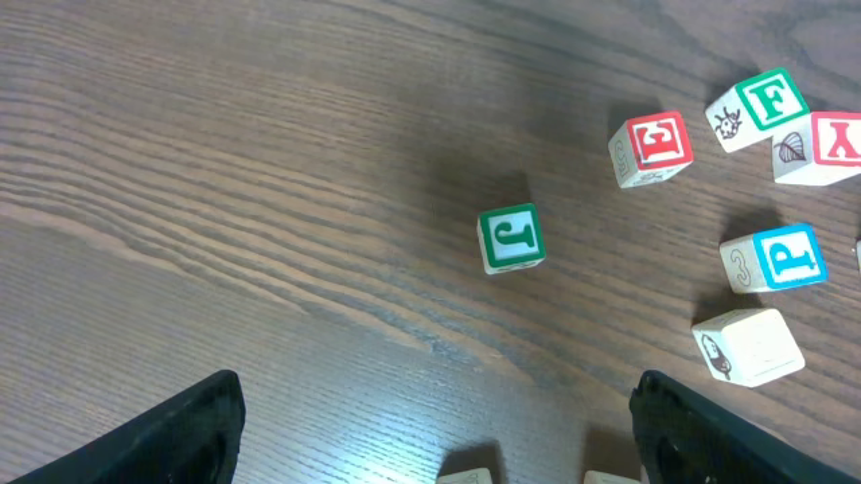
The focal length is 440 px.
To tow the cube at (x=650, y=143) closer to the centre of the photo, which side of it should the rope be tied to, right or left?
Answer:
left
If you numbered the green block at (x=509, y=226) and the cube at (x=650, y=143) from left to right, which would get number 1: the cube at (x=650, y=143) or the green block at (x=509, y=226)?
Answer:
the green block
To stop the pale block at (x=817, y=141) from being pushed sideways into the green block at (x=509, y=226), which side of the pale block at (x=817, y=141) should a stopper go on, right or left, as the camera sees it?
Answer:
left
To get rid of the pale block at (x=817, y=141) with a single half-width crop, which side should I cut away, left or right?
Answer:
right
